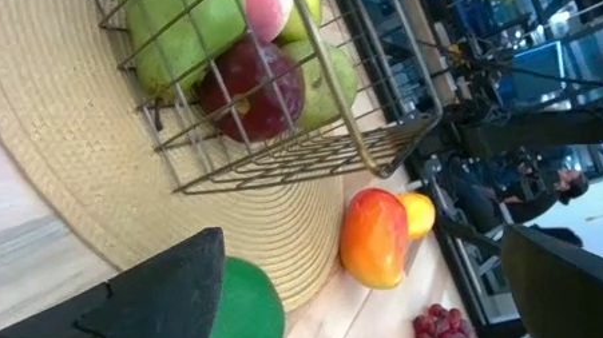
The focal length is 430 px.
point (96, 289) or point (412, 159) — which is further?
point (412, 159)

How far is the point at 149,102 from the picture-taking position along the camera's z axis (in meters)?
0.262

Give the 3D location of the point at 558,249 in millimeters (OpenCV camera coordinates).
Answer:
(53, 16, 86)

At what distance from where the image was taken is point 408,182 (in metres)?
0.716

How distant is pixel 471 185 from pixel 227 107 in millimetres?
637

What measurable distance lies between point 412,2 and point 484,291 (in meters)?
1.498

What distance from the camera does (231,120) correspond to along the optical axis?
0.950 ft

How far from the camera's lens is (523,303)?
93mm

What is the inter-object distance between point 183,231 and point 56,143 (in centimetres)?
8.3

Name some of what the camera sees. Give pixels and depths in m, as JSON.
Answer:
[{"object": "lime", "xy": [246, 329], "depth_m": 0.190}, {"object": "woven mat", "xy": [54, 181], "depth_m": 0.202}]

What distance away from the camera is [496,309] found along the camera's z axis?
0.769 m

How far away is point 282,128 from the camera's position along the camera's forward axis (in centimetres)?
29.8

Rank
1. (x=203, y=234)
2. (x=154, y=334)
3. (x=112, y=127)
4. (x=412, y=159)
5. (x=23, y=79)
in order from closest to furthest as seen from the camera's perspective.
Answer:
1. (x=154, y=334)
2. (x=203, y=234)
3. (x=23, y=79)
4. (x=112, y=127)
5. (x=412, y=159)

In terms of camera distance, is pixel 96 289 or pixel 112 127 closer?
pixel 96 289

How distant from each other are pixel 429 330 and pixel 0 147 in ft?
1.611

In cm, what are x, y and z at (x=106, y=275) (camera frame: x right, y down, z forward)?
(-9.2, 5.1, 20.9)

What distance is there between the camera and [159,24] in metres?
0.241

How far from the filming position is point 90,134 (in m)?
0.226
